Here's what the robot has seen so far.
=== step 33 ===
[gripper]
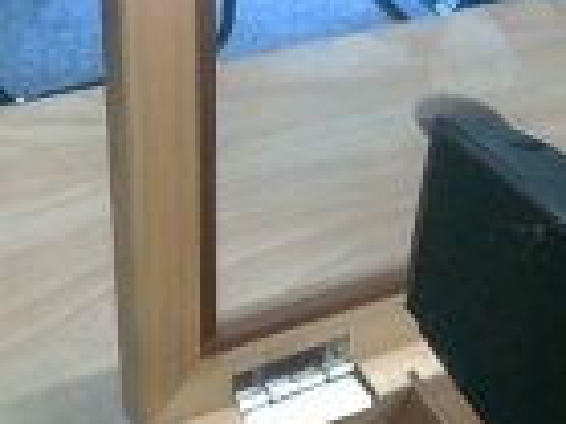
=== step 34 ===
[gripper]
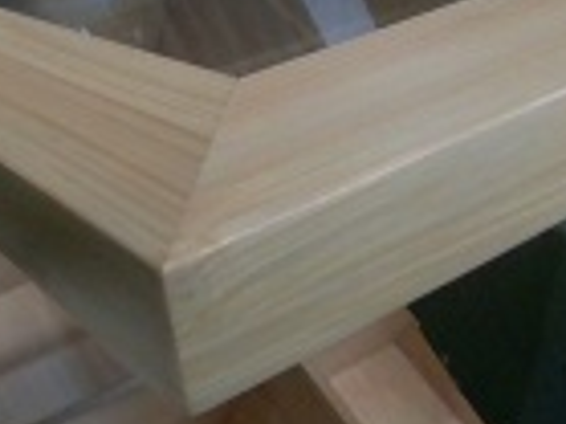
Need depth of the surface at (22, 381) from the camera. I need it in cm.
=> 24.7 cm.
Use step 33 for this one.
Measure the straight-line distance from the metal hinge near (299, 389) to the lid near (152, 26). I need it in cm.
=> 11.9 cm.
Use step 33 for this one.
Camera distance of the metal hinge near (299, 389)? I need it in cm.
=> 25.8 cm.
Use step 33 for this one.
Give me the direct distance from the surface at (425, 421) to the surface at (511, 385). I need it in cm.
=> 18.2 cm.
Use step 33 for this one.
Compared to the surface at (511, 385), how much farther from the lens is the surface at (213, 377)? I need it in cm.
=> 15.0 cm.
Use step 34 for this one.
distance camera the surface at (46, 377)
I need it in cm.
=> 25.0 cm.
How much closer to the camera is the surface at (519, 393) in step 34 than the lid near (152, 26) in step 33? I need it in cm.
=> 9.4 cm.
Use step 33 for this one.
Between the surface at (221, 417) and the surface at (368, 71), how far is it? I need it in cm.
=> 10.2 cm.
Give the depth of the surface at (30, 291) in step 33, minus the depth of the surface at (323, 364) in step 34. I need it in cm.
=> 7.1 cm.
